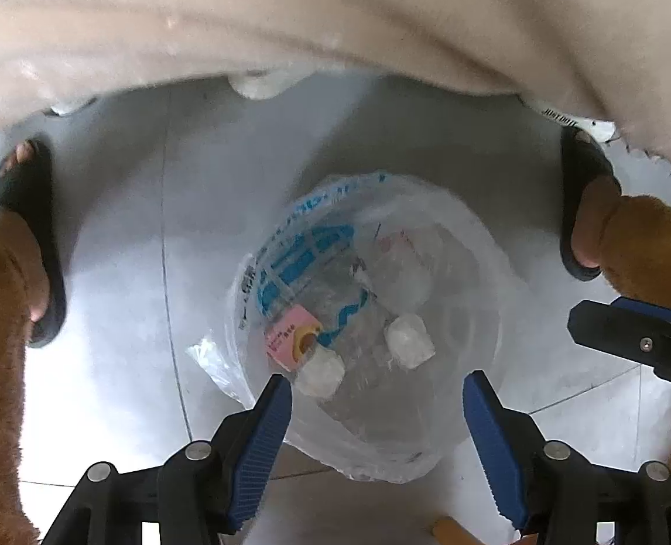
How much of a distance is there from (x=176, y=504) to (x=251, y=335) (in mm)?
233

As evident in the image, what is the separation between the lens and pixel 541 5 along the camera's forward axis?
84 millimetres

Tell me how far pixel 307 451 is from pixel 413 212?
226 mm

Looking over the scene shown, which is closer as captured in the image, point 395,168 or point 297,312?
point 297,312

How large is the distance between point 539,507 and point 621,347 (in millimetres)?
84

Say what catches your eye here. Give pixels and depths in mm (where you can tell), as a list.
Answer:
- grey tiled floor (144, 230): 400 mm
- bin (378, 324): 406 mm
- clear plastic liner (290, 253)
- pink carton (293, 335): 373 mm

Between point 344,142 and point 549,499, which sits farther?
point 344,142

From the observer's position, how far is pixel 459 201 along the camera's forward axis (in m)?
0.284

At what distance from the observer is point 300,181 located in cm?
43.9

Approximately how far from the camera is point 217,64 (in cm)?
12.4

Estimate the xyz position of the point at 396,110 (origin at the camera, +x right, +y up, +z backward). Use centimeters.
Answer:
(8.0, 23.1, -47.1)

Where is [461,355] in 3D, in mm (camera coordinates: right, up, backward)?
(129, -85, -350)

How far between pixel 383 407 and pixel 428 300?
5.13 inches

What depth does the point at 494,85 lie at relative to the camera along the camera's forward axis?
5.96 inches

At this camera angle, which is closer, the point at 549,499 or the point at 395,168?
the point at 549,499

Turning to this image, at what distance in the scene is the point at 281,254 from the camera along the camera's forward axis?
1.295 ft

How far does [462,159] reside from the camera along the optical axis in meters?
0.481

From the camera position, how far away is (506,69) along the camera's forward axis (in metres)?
0.129
